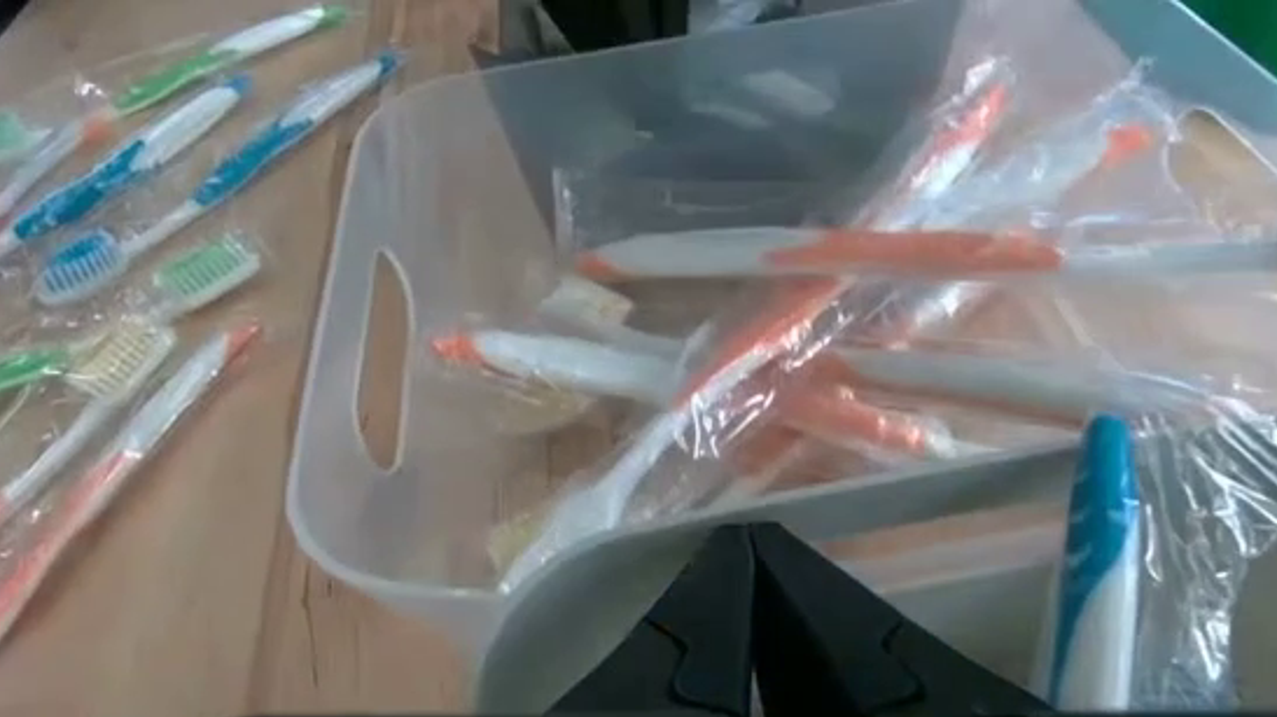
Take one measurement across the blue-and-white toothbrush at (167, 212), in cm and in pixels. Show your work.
True span ≈ 18.1 cm
Edge pixels: (39, 296), (397, 64)
Span in pixels = √((397 − 39)² + (296 − 64)²) = 427 px
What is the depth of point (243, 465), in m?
0.22
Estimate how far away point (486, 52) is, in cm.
35.6
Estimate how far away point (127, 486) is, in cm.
21.9
